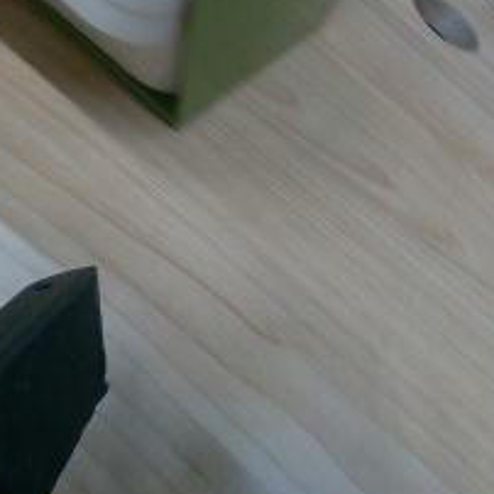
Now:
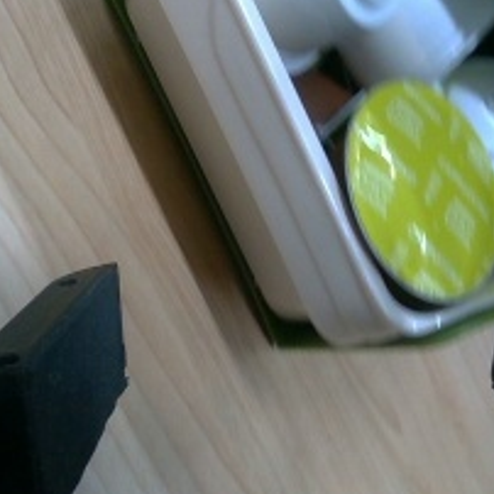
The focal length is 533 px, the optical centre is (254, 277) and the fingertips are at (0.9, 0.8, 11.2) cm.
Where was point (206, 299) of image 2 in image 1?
[80, 106]
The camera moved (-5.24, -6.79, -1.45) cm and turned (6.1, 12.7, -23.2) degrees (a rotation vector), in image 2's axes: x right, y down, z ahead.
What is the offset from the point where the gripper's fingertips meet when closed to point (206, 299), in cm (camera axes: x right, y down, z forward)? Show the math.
Match in image 1: (80, 106)
Lens distortion: small
With the camera's turn undone = (80, 106) rotated by (-6.1, -12.7, 23.2) degrees = (28, 73)
Disparity in y = 73 - 299 = -226 px
Pixels from centre = 73 - 277 = -204 px
Depth = (focal length * move down - pixels from centre * move ahead) / disparity = (533 * (-6.79) - (-204) * (-1.45)) / (-226) = (-3619.07 - 295.8) / (-226) = -3914.87 / (-226) = 17.3 cm
Right of the camera = (x - centre x) * depth / focal length = (206 - 254) * 17.3 / 533 = -1.6 cm
Down from the camera = (y - centre y) * depth / focal length = (299 - 277) * 17.3 / 533 = 0.7 cm
From the fingertips = (right, down, depth) - fingertips = (-1.6, 0.7, 17.3) - (0.9, 0.8, 11.2) = (-2.5, -0.1, 6.1) cm
Would closing now pinch that exact spot? no
